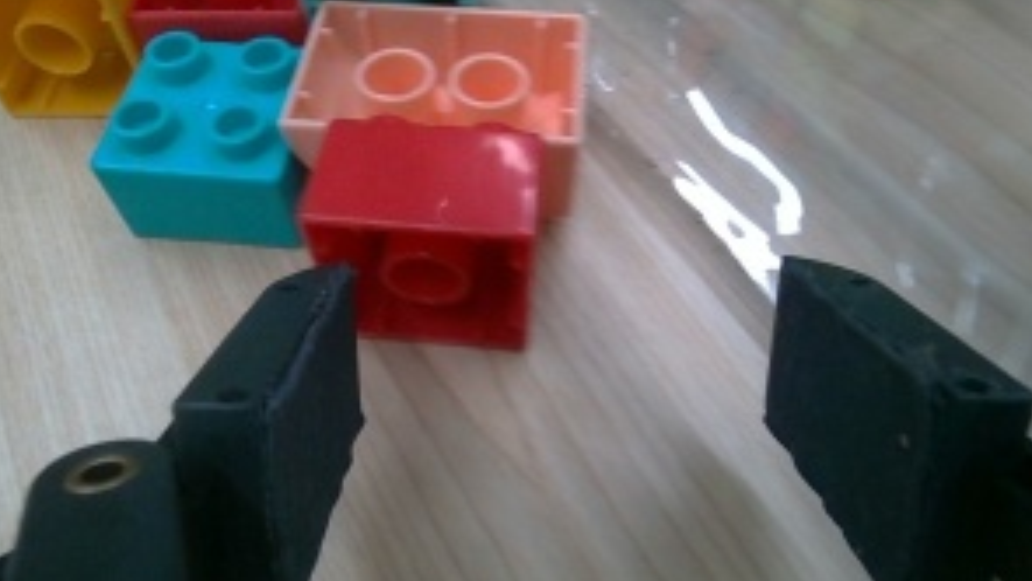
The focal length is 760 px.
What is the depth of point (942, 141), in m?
0.152
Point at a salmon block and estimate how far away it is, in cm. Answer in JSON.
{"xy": [453, 85], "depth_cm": 12.7}
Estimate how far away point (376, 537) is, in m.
0.108
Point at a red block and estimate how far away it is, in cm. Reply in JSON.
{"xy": [428, 236], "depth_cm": 10.8}
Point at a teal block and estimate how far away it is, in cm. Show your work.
Position in the image: (201, 138)
Endpoints: (195, 40), (195, 239)
Span in pixels = 239 - 40 = 199 px
Actual span ≈ 3.4 cm
Depth = focal length · actual span / span in pixels = 760 · 3.4 / 199 = 13.0 cm
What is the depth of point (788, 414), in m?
0.090
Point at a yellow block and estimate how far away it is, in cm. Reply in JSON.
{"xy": [40, 8], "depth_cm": 13.7}
